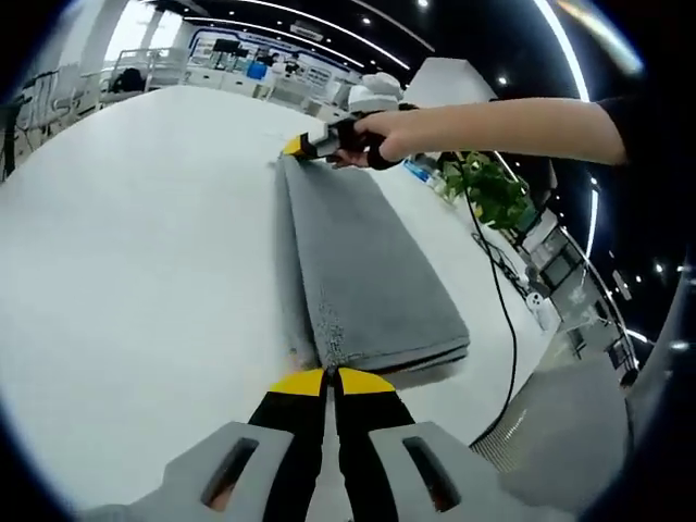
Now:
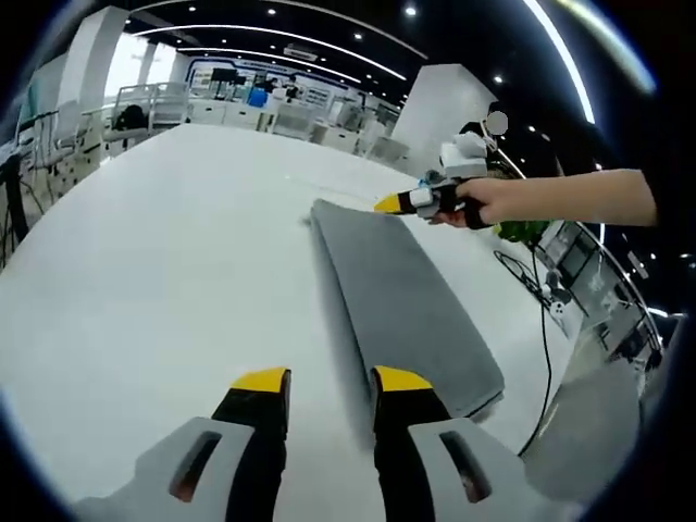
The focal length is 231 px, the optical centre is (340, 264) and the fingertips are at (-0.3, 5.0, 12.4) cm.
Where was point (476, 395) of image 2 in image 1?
[437, 340]
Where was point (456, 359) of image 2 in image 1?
[417, 310]
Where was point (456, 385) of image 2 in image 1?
[415, 330]
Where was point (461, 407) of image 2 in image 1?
[420, 347]
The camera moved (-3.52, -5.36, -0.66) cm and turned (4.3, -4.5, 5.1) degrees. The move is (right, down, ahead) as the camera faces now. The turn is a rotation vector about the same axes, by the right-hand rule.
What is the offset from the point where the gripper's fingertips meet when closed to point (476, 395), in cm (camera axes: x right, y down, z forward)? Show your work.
In image 1: (437, 340)
Lens distortion: too large to triangulate
Depth ≈ 16.4 cm
Right of the camera ≈ 12.9 cm
Down from the camera ≈ 12.4 cm
From the fingertips = (right, down, depth) - fingertips = (12.9, 12.4, 16.4) - (-0.3, 5.0, 12.4) = (13.2, 7.4, 4.0) cm
Between the fingers? no
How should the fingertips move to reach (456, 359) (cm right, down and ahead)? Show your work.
In image 1: (417, 310)
Lens distortion: too large to triangulate
Depth ≈ 19.7 cm
Right of the camera ≈ 11.6 cm
Down from the camera ≈ 9.5 cm
From the fingertips = (right, down, depth) - fingertips = (11.6, 9.5, 19.7) - (-0.3, 5.0, 12.4) = (11.9, 4.5, 7.3) cm
Between the fingers? no
